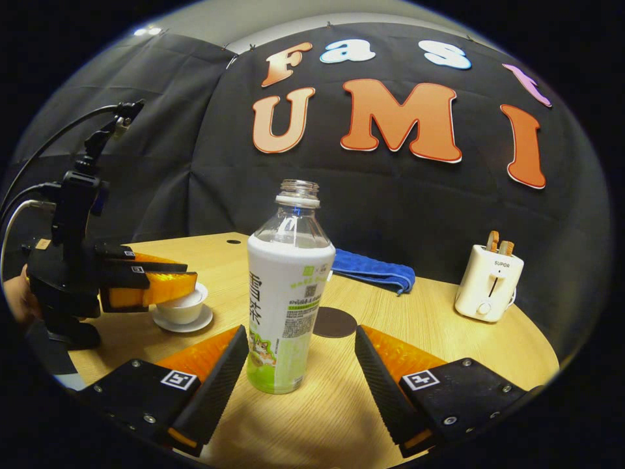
From where the camera sits, does the white teacup at (x=183, y=311) lie nearer than the dark round coaster at (x=334, y=322)? (yes/no)
Yes.
In the actual world, the white teacup at (x=183, y=311) is how far from the dark round coaster at (x=334, y=322)? Reply in plain English.
The distance from the white teacup at (x=183, y=311) to the dark round coaster at (x=334, y=322) is 24.1 centimetres.
How far does the camera sit from the point at (x=207, y=284)? Reply in plain English.
From the lens, the point at (x=207, y=284) is about 39.8 centimetres away.
Say how far the point at (x=291, y=298) is from the point at (x=207, y=284). Reply in plain English.
The 3D distance between the point at (x=291, y=298) and the point at (x=207, y=284) comes to 35.6 centimetres.
Would the point at (x=151, y=135) be farther from the viewpoint than the point at (x=291, y=298)? (yes/no)
Yes.
What is the Euclidean distance between the point at (x=195, y=330) and the point at (x=209, y=318)? Reply in plain English.
Straight-line distance, the point at (x=195, y=330) to the point at (x=209, y=318): 3.3 centimetres.
Tell me which of the point at (x=203, y=159) and the point at (x=209, y=318) is more distant from the lens. Reply in plain English.
Out of the point at (x=203, y=159) and the point at (x=209, y=318), the one further from the camera is the point at (x=203, y=159).
Tell me the distance from the viewpoint to the point at (x=415, y=309). Reply in plain English.
Along the camera's viewing axis, the point at (x=415, y=309) is 38.2 centimetres out.
